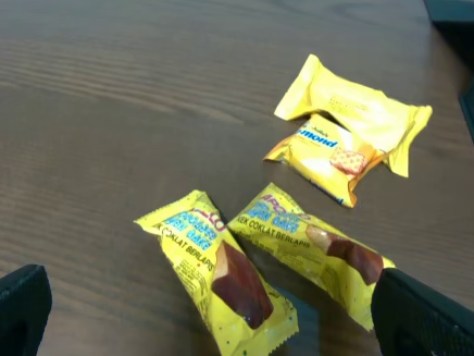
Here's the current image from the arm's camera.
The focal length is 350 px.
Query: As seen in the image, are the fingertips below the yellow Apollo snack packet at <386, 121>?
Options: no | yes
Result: yes
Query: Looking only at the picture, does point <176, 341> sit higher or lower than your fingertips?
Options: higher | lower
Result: lower
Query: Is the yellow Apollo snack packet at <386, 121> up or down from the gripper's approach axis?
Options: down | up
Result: down
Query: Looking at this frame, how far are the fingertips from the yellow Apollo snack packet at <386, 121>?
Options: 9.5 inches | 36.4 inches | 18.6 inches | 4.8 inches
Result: 9.5 inches
